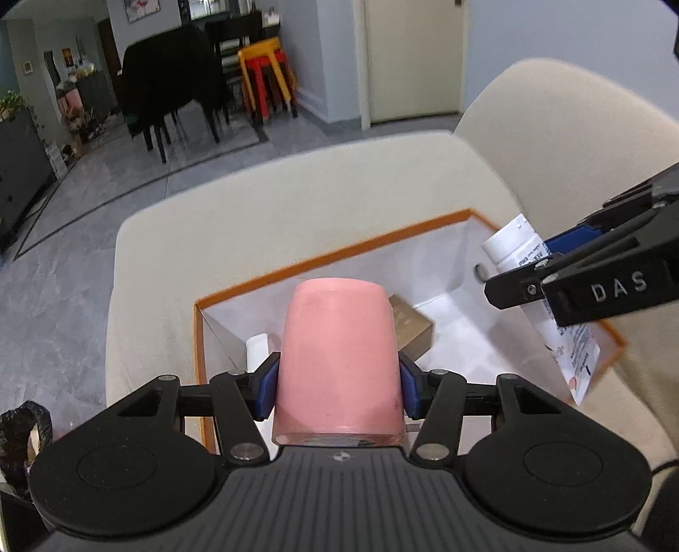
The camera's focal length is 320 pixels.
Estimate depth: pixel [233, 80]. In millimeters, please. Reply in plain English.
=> From the lens, pixel [233, 80] is about 1872 mm away.
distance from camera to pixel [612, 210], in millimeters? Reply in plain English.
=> In camera coordinates, pixel [612, 210] has a depth of 120 mm.
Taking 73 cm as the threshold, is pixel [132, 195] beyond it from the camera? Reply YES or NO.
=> YES
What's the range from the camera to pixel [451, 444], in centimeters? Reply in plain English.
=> The estimated depth of pixel [451, 444] from the camera is 6.4 cm.
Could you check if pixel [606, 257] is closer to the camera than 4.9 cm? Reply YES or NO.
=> NO
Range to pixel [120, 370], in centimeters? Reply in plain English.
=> Measured from the camera, pixel [120, 370] is 33.0 cm away.
